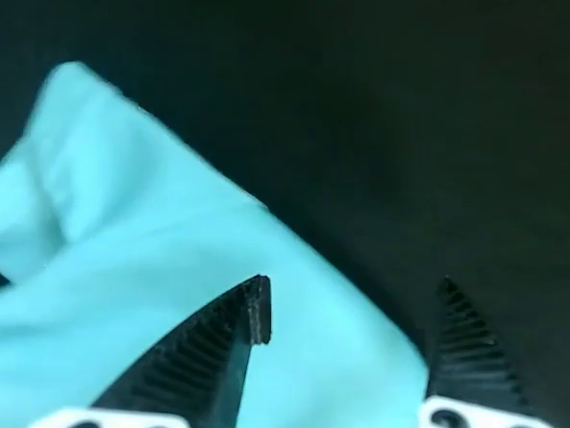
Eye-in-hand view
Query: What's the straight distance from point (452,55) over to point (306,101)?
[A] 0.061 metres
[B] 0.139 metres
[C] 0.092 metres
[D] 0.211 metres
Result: [A]
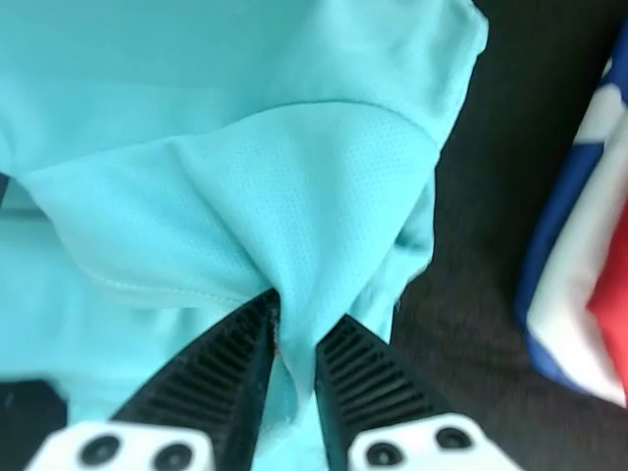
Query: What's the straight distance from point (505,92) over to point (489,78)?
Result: 0.010 metres
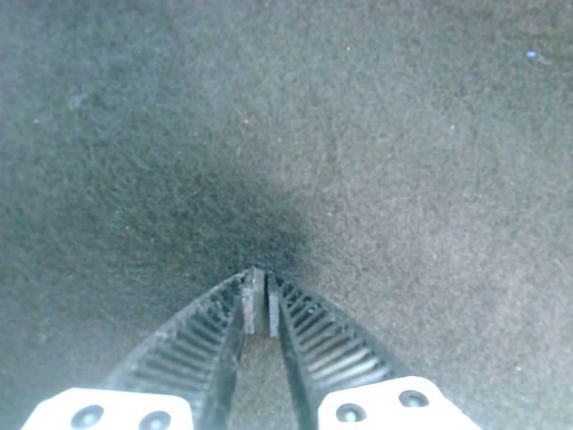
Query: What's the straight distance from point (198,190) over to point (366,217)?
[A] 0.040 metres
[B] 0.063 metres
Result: [B]
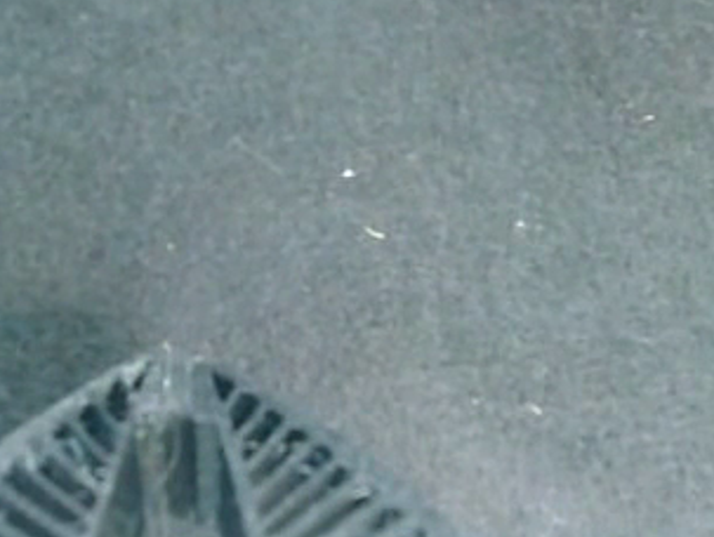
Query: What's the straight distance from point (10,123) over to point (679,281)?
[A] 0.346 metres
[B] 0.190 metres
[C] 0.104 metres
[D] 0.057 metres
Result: [C]
